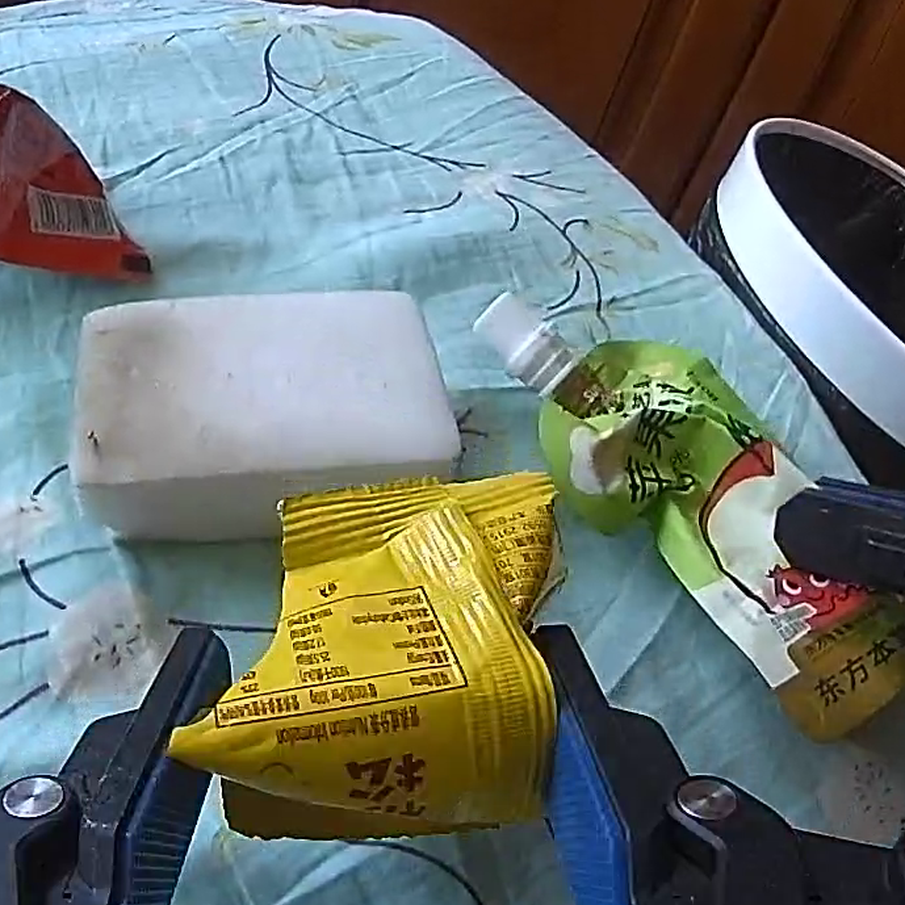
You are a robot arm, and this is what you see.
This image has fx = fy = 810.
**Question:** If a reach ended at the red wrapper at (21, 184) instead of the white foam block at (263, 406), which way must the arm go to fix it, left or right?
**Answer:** Right

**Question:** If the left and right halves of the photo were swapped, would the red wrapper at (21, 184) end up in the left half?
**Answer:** No

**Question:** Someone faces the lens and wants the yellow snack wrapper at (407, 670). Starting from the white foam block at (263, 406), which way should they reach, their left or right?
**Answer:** Left

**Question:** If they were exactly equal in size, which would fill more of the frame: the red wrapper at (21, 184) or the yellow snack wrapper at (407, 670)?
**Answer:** The yellow snack wrapper

